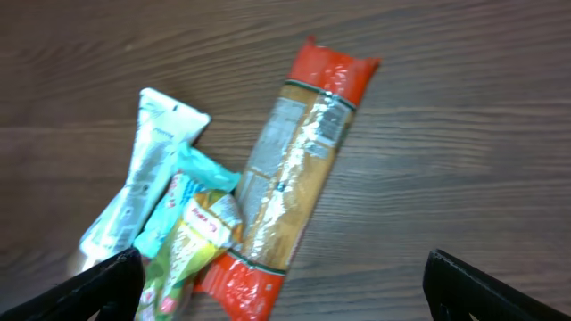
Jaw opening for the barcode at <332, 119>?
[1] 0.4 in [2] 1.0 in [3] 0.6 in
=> [2] 1.0 in
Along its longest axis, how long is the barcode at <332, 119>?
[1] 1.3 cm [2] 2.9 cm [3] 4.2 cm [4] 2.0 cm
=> [3] 4.2 cm
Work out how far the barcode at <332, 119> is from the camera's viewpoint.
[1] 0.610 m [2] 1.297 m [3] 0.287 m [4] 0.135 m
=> [3] 0.287 m
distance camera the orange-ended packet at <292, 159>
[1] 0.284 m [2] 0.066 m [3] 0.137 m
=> [1] 0.284 m
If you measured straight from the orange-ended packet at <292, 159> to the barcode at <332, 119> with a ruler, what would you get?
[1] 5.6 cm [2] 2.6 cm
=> [1] 5.6 cm
